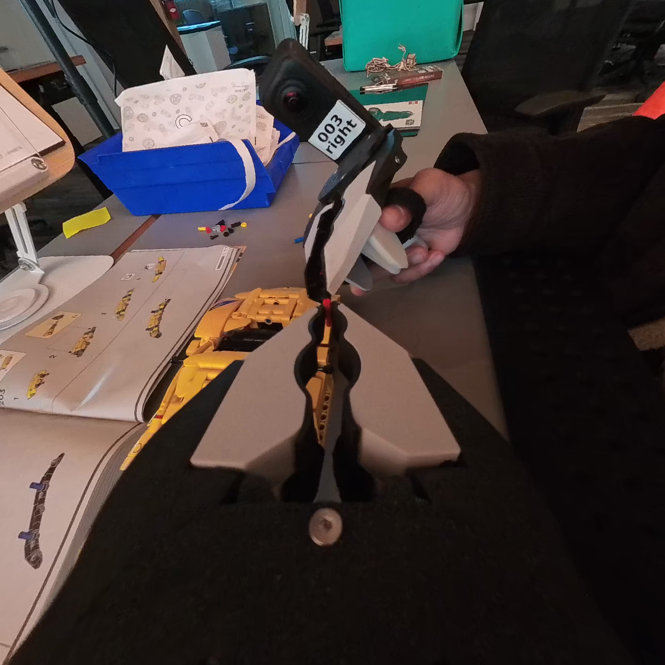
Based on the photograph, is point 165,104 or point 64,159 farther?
point 165,104

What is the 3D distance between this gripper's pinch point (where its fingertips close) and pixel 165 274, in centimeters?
32.4

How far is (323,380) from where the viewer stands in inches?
8.03

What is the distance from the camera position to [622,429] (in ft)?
0.57

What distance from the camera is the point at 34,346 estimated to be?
0.29m

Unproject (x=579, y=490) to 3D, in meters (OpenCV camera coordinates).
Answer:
(0.141, 0.090, 0.159)

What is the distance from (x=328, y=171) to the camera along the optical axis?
52.1 centimetres

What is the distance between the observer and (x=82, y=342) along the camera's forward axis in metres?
0.30

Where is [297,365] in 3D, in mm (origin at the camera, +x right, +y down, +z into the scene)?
(-12, 11, 93)

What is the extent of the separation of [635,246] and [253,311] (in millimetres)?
343

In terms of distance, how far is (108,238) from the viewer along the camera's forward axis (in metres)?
0.46

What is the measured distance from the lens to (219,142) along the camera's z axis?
1.249 ft

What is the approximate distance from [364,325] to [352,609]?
8.6 cm

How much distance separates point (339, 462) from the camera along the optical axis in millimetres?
201

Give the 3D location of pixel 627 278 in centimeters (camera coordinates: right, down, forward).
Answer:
(26.4, -4.8, 24.9)

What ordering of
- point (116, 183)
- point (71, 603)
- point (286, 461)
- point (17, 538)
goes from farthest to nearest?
point (116, 183), point (17, 538), point (286, 461), point (71, 603)

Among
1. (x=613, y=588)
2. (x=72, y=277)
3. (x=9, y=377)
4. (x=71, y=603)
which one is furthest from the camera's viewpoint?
(x=72, y=277)

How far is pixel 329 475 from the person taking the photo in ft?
0.65

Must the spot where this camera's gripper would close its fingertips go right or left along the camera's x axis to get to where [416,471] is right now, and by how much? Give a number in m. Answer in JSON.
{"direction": "right", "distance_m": 0.019}

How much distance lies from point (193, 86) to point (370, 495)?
650 millimetres

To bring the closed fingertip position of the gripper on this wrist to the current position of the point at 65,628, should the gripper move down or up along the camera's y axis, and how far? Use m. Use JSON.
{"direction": "down", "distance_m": 0.059}

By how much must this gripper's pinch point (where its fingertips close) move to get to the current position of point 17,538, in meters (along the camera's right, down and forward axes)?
(-0.212, 0.153, 0.035)

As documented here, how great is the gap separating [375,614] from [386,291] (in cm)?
28.4

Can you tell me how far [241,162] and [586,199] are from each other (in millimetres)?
407

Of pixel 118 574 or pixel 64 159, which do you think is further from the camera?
pixel 64 159

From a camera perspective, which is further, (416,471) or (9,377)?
(9,377)

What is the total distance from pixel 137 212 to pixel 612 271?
0.67 metres
